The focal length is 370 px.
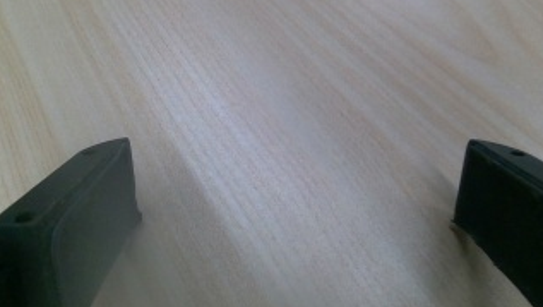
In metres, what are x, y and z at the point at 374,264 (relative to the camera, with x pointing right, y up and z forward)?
(0.031, -0.034, 0.116)

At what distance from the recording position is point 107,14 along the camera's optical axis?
0.524ft

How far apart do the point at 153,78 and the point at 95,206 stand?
3.26 inches

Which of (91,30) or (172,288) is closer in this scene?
(172,288)

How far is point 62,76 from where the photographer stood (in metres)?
0.14

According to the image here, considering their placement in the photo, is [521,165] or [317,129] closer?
[521,165]

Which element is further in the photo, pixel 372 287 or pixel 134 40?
pixel 134 40

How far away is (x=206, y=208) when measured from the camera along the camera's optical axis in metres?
0.12

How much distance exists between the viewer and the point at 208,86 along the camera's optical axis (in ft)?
0.47

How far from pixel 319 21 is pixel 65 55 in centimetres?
10.8

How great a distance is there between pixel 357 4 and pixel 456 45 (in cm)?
4.6

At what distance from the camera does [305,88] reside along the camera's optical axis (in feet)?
0.47

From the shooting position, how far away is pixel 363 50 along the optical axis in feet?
0.50

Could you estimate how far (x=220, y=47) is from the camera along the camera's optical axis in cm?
15.3

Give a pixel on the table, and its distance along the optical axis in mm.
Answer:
(261, 59), 150 mm

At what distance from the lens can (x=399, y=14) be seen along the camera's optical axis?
162 millimetres

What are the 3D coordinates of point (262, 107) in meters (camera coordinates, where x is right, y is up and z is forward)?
(-0.003, 0.018, 0.140)

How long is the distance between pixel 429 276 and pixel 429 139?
1.88 inches
